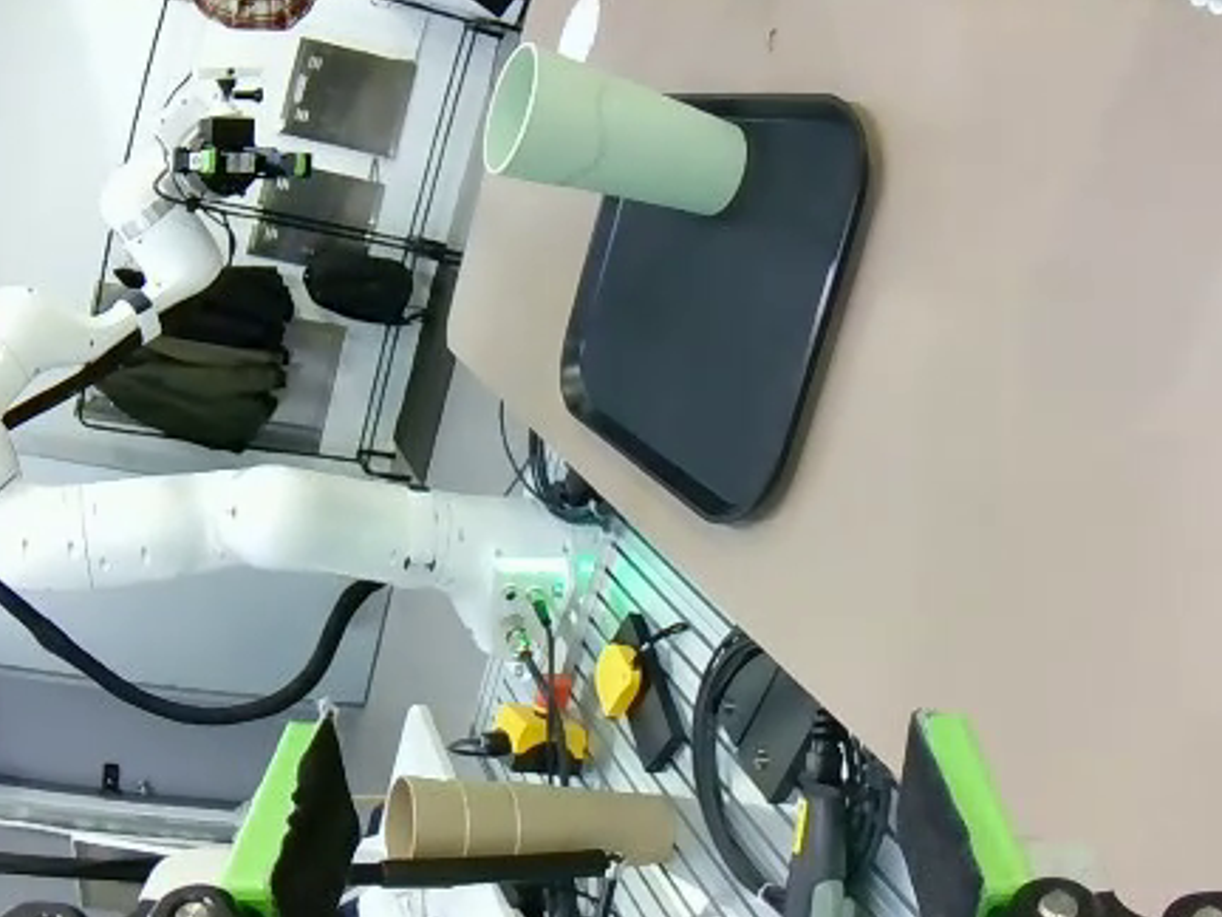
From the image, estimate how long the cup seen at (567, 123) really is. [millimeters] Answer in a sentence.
I make the cup seen at (567, 123) about 173 millimetres.
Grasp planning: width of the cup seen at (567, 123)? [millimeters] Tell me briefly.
72 millimetres wide.
